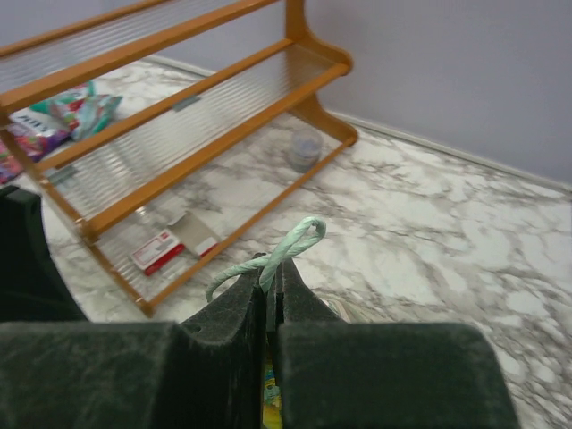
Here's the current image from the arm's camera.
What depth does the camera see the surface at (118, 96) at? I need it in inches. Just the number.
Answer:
28.0
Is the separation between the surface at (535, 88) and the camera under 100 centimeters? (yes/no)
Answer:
yes
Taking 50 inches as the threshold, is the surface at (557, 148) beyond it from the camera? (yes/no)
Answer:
no
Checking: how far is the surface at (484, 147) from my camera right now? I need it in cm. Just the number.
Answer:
69.6
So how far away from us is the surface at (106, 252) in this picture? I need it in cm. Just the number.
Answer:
52.1
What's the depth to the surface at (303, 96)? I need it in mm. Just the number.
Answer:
537
